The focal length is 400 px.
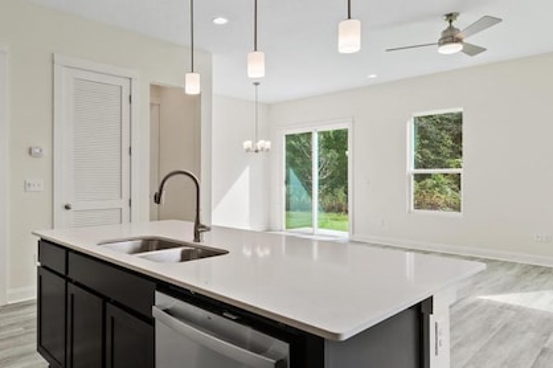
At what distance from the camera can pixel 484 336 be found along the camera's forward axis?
3.14 metres

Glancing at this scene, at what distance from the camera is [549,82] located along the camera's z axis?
223 inches

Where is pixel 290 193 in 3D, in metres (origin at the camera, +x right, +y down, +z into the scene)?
(0.26, 0.21, 8.70)

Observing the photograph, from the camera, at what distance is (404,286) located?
4.28 ft

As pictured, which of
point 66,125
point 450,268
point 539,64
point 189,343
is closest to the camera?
point 189,343

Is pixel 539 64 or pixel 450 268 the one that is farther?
pixel 539 64

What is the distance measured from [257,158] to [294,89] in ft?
6.00

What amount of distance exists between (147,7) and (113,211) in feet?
6.96

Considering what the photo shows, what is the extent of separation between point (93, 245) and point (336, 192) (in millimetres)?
6482

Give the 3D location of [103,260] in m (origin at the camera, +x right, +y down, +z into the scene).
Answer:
(-0.76, 0.33, 1.67)

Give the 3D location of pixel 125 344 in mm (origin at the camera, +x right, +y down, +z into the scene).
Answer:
(-611, 646, 1549)

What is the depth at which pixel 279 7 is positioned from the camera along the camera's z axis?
3841mm

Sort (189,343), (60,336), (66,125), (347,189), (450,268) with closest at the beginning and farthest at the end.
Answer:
(189,343) < (450,268) < (60,336) < (66,125) < (347,189)

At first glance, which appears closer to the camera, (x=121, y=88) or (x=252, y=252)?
(x=252, y=252)

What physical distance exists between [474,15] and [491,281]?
282 centimetres

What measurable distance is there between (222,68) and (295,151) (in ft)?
10.2

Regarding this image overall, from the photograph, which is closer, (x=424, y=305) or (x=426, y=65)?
(x=424, y=305)

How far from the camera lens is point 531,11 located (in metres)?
4.23

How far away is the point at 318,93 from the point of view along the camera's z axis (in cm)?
783

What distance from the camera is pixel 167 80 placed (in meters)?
4.66

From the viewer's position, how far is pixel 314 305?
1.08 meters

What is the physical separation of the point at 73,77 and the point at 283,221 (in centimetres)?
568

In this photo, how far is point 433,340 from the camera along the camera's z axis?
138 cm
